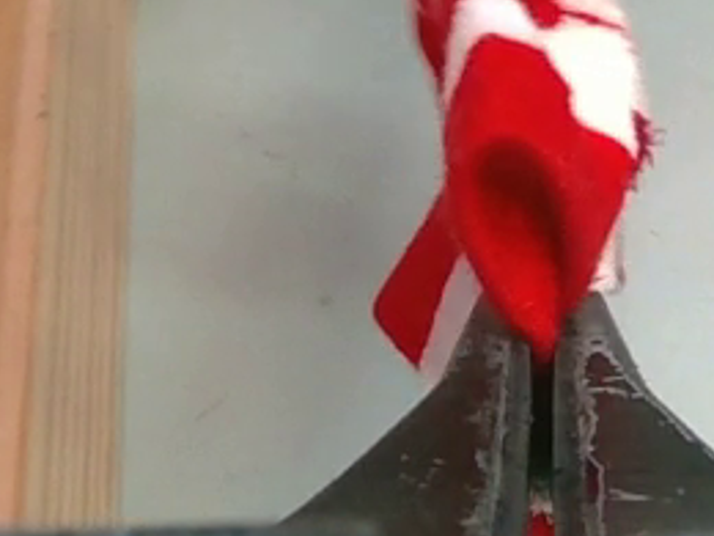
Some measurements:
Question: From where the camera sits, does the surface at 481,152 lie nearer than the surface at 361,160? Return a boolean.
Answer: true

Question: What's the camera depth reading for the surface at 124,435, in cm?
Answer: roughly 46.9 centimetres

Question: distance camera the surface at 468,361
I need it in cm.
Answer: roughly 11.6 centimetres

Question: Which of the surface at 311,270 or the surface at 712,402 is the shorter distance from the camera?
Answer: the surface at 712,402

Question: The surface at 284,471 to the surface at 311,270, how far, in cm?
Answer: roughly 7.5 centimetres

Question: What's the camera's distance to the surface at 284,471, in cm?
Answer: roughly 43.4 centimetres

Question: What's the 3D distance the surface at 468,361 to the surface at 124,435, in cm?
Answer: roughly 37.0 centimetres

